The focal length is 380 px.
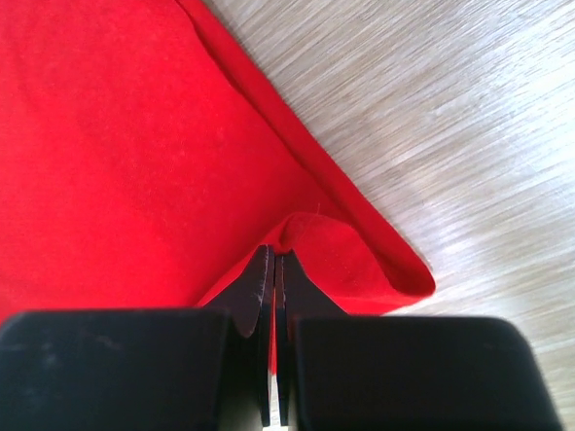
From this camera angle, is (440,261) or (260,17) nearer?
(260,17)

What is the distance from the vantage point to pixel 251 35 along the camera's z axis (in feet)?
0.611

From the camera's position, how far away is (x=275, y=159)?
0.206 meters

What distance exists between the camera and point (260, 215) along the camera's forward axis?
0.725ft

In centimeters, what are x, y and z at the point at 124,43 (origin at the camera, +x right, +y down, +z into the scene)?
(-8.9, -9.3, 20.2)

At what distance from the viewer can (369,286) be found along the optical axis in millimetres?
210

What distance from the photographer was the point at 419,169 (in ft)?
0.621

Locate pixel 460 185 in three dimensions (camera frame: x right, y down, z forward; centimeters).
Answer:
(8.5, -1.5, 18.7)

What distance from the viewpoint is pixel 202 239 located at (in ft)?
0.779

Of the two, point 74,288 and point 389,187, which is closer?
point 389,187

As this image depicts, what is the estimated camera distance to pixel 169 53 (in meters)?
0.197

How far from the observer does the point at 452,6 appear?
16.0 cm

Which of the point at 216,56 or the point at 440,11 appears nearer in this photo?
the point at 440,11

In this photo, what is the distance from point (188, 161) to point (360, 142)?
0.323ft

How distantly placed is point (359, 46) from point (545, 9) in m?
0.075

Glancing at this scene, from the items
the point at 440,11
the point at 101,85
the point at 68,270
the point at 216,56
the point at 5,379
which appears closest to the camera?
the point at 5,379

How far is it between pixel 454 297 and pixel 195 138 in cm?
16.9

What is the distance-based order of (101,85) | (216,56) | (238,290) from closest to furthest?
(238,290) < (216,56) < (101,85)

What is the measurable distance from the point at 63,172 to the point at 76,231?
0.139ft

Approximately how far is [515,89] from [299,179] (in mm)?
108

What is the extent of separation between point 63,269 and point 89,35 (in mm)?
170

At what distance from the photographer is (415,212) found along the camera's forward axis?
198 mm

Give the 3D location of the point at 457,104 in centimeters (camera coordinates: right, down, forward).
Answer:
(7.8, -5.1, 17.4)
